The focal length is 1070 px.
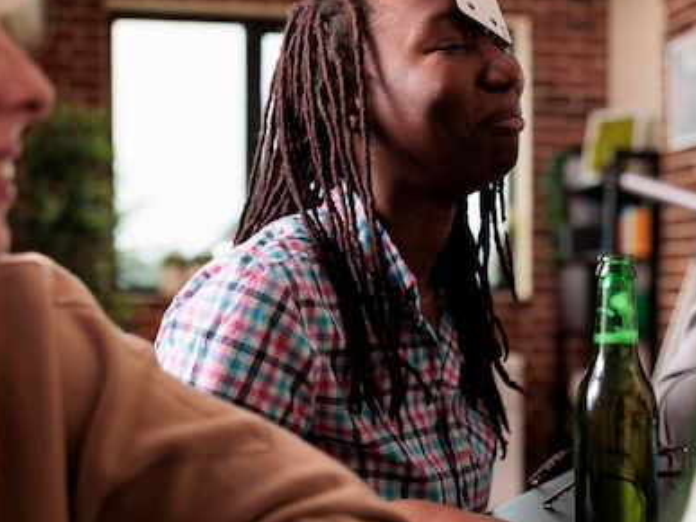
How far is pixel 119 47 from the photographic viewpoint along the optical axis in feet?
18.9

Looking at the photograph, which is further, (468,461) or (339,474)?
(468,461)

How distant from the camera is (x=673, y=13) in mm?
5271

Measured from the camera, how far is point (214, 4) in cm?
575

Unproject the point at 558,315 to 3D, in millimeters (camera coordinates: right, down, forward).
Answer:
(1171, 306, 5982)

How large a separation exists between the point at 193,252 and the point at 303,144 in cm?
441

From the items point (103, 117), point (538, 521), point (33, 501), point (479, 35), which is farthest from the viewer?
point (103, 117)

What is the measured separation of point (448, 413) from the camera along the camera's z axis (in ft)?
4.16

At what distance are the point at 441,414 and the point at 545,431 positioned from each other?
481 centimetres

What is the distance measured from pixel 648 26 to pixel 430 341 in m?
4.89

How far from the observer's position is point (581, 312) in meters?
5.62

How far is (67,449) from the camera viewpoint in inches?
28.9

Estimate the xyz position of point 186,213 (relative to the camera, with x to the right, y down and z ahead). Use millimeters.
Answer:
(-881, -259, 5813)

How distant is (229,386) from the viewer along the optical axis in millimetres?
1043

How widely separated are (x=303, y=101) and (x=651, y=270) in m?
4.13

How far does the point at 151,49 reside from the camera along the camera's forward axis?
5.81 m

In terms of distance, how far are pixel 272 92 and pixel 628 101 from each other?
4856 millimetres

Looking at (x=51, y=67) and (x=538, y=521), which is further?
(x=51, y=67)

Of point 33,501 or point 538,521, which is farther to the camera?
point 538,521

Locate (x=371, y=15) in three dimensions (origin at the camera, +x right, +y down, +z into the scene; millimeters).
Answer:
(29, -306, 1345)

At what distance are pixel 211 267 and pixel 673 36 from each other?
15.0 ft

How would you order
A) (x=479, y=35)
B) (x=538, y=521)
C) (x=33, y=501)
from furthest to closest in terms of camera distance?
1. (x=479, y=35)
2. (x=538, y=521)
3. (x=33, y=501)

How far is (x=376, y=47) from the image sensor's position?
133 centimetres
